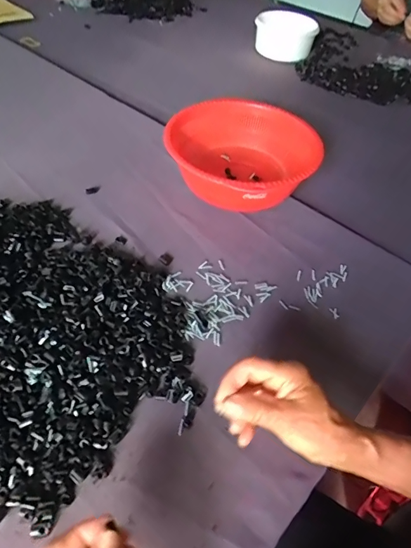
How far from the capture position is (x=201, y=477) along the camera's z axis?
1.312 feet

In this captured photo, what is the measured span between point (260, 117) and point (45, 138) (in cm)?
38.1

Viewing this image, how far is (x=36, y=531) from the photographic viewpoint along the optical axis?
0.354 meters

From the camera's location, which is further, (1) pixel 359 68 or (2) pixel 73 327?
(1) pixel 359 68

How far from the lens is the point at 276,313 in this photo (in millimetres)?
548

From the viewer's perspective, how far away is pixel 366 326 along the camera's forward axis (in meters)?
0.597

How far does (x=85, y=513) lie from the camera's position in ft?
1.215

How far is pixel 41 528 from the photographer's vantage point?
35.7 cm

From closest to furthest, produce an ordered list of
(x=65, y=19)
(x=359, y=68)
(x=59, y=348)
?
(x=59, y=348)
(x=359, y=68)
(x=65, y=19)

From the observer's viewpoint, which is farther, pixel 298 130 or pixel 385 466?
pixel 298 130

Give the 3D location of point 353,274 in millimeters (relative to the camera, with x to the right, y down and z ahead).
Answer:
(207, 0, 594)

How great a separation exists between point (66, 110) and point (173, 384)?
62.3 cm

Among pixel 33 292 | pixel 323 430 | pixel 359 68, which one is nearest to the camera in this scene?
pixel 323 430

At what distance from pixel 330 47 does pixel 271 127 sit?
0.691 metres

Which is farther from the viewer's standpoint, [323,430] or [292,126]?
[292,126]

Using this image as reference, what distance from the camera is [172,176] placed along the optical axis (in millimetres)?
710

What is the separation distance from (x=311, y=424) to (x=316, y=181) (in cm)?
85.1

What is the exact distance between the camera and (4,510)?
362 mm

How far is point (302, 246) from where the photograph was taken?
621 mm

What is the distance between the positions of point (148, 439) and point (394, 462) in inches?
8.78

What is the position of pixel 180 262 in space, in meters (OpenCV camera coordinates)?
(-0.034, -0.016, 0.584)

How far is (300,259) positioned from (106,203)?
303 mm

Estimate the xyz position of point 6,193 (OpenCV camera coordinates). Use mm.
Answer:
(-304, -124, 648)
